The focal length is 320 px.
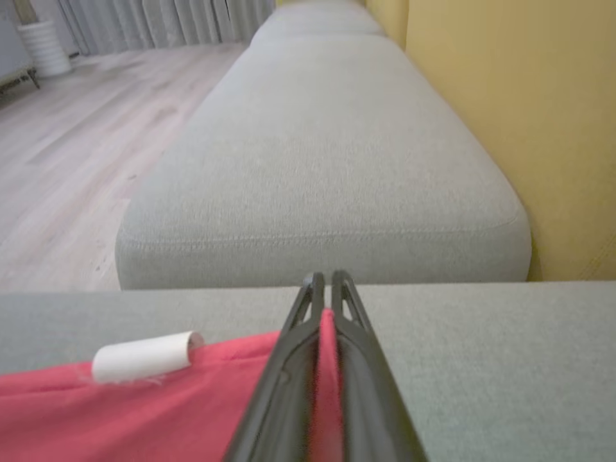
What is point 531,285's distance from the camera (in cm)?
27.3

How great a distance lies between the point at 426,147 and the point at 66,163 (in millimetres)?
1488

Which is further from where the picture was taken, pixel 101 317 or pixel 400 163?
pixel 400 163

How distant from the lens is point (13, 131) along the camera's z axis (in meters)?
1.72

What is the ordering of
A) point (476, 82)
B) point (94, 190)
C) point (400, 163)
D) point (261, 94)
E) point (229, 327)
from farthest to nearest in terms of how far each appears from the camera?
point (94, 190)
point (261, 94)
point (476, 82)
point (400, 163)
point (229, 327)

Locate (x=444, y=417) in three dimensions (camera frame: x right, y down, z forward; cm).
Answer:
(7.8, 10.6, 16.8)

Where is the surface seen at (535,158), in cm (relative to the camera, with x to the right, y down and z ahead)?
(30.4, -9.7, 41.3)

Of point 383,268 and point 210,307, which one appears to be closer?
point 210,307

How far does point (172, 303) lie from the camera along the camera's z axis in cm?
27.6

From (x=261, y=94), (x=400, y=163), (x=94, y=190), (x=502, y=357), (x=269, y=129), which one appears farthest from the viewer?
(x=94, y=190)

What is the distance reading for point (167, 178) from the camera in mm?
463

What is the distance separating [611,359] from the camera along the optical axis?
193 millimetres

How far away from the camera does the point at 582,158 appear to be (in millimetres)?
337

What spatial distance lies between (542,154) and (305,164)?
31.0 cm

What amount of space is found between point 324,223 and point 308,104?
1.021 feet

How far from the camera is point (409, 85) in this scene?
2.261ft

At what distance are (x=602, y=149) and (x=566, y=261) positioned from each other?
136 millimetres

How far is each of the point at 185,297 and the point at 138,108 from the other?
1897mm

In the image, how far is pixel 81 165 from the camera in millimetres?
1326

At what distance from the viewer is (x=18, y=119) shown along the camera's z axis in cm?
187.9

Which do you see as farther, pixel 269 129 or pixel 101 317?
pixel 269 129

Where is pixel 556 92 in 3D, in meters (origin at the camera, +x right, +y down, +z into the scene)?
(0.302, -0.170, 0.377)

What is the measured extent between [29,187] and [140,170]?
1.395 feet
